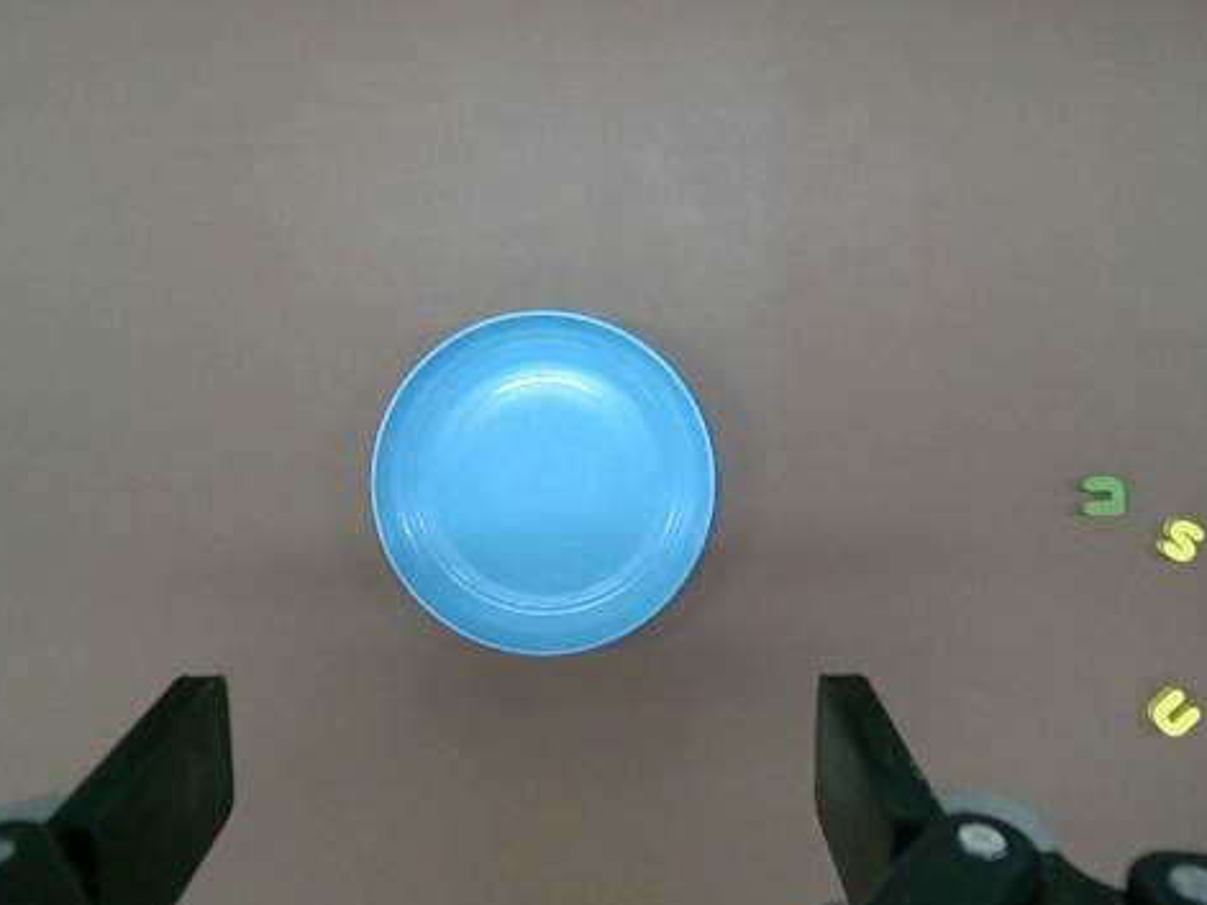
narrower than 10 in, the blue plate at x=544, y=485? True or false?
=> true
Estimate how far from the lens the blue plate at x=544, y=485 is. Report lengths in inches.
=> 23.1 in
